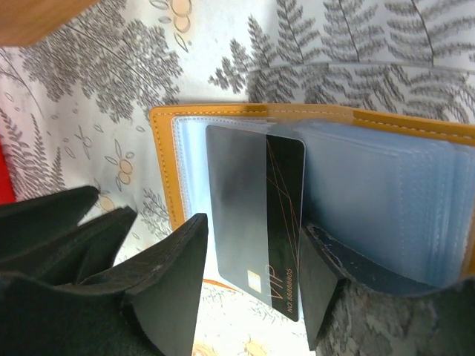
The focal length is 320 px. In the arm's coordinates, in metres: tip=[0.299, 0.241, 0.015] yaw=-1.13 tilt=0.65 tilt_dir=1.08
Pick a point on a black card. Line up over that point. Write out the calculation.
Black card: pixel (254, 159)
Spot straight below the gripper: (250, 221)
Offset right in the picture ≈ 0.005 m
Offset up in the picture ≈ 0.032 m
Picture right, in the arm's axes = (cos(yaw), sin(yaw)) = (cos(-1.13), sin(-1.13)) = (0.427, -0.904)
Picture up, in the arm's axes = (-sin(yaw), cos(yaw)) = (0.904, 0.427)
Move = offset right * picture right + offset up * picture up = 0.005 * (0.427, -0.904) + 0.032 * (0.904, 0.427) = (0.031, 0.009) m
Goal = tip + move = (0.299, 0.241) + (0.031, 0.009) = (0.330, 0.250) m
Length of the move = sqrt(0.031^2 + 0.009^2) = 0.032 m
Already lined up (within 0.02 m)? 0.032 >= 0.02, so no
